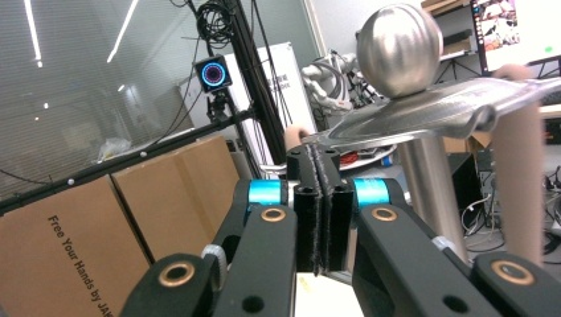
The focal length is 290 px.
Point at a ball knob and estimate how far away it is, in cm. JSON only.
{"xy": [398, 49], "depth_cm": 10.7}
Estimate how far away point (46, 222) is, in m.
1.464
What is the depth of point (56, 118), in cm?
219.6
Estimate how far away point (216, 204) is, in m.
2.009
